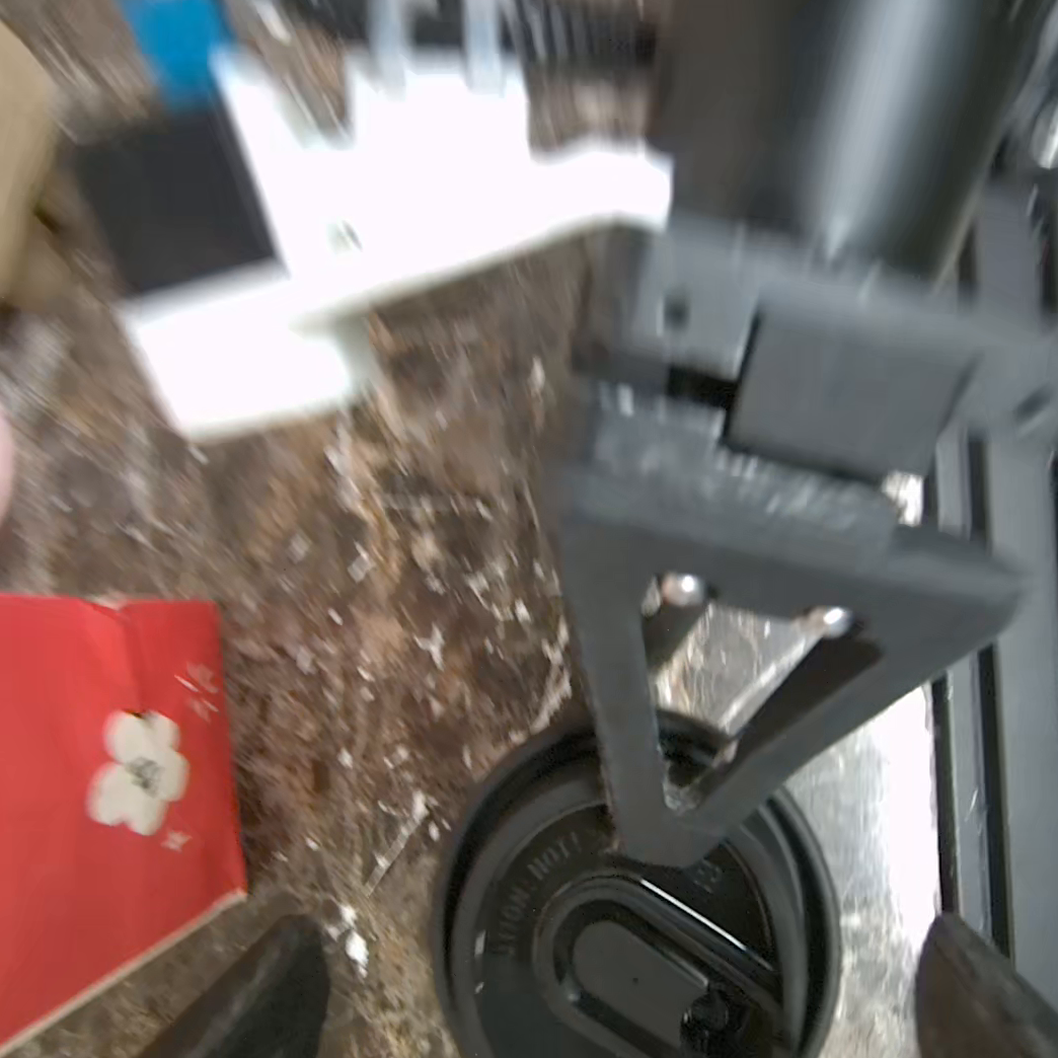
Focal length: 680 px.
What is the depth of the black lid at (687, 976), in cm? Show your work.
Physical size ≈ 8.7 cm
Edge pixels: (435, 897), (831, 1022)
Size in pixels = √((831 - 435)² + (1022 - 897)²) = 415 px
Distance = focal length × physical size / size in pixels = 680 × 8.7 / 415 = 14.3 cm
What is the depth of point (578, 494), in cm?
8.2
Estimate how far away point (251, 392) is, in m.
0.111
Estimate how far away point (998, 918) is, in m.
0.243
